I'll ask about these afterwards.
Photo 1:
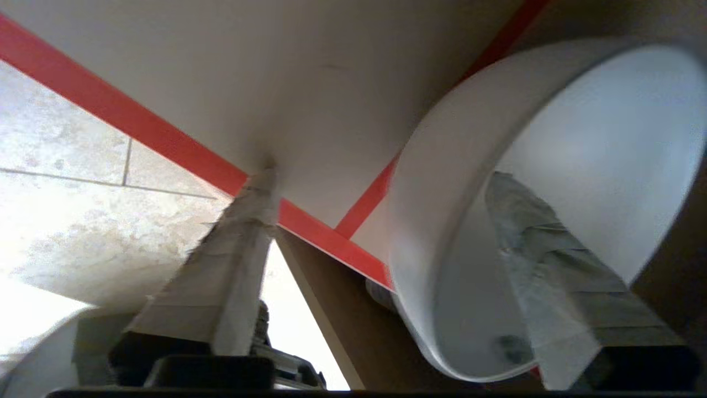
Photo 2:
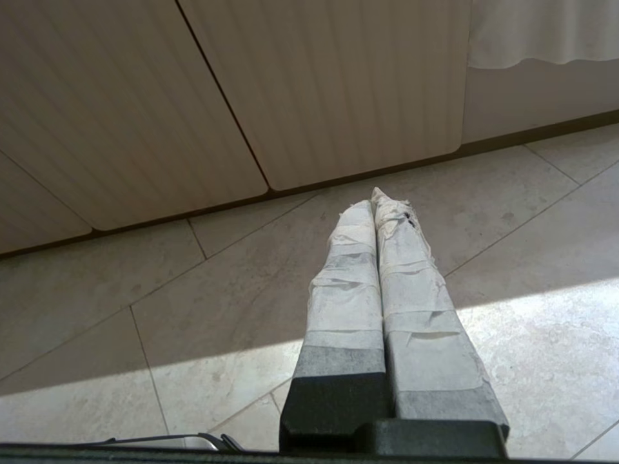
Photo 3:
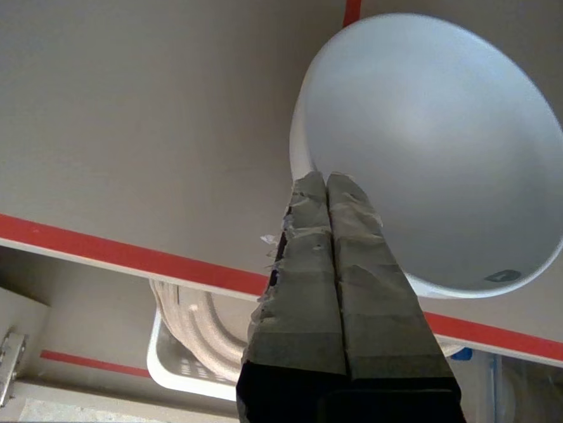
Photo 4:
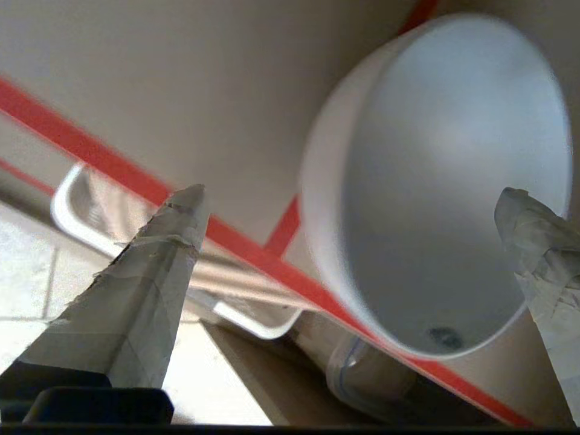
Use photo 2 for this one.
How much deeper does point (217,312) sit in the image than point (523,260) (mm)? roughly 112 mm
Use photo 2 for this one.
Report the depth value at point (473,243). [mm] roughly 787 mm
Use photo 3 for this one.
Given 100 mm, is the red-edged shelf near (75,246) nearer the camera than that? no
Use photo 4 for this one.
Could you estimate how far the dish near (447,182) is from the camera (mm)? roughly 175 mm
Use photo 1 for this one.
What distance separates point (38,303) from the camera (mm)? roughly 588 mm
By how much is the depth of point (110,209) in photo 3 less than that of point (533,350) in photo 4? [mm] 101 mm
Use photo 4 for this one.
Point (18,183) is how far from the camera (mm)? roughly 486 mm
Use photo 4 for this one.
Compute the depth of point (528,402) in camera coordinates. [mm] roughly 288 mm
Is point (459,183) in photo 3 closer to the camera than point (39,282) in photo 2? yes
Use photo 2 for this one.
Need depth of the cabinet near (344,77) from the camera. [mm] roughly 699 mm
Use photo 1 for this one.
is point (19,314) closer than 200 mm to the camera no
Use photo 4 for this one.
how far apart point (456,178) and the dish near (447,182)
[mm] roughly 4 mm
